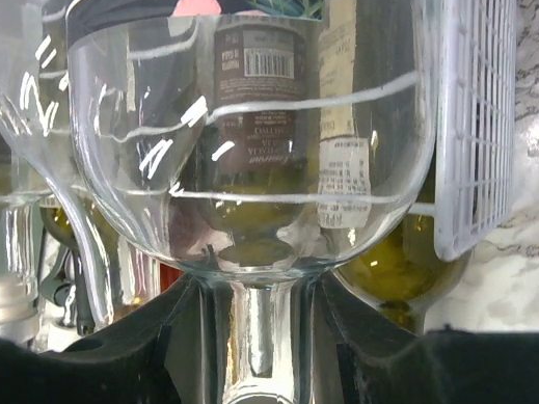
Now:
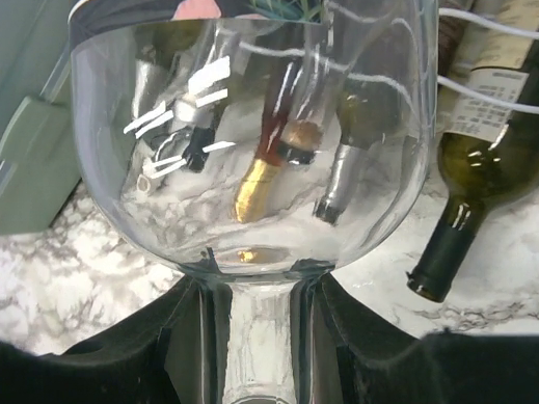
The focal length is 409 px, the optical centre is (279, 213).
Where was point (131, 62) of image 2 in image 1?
moved
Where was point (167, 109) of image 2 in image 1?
moved
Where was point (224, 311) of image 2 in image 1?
moved
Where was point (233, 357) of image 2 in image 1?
moved
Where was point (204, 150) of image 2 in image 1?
moved
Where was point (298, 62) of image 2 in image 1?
moved
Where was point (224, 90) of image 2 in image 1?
moved
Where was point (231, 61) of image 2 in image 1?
moved
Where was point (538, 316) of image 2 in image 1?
out of view
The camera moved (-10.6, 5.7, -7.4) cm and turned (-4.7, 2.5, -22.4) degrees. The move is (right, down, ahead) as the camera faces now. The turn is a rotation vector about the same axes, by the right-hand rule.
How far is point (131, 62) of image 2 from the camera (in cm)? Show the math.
Match in image 1: it moved, so can't triangulate
Depth by eye ≈ 7.5 cm
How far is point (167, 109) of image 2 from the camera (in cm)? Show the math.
Match in image 1: it moved, so can't triangulate
Depth by eye ≈ 7.6 cm
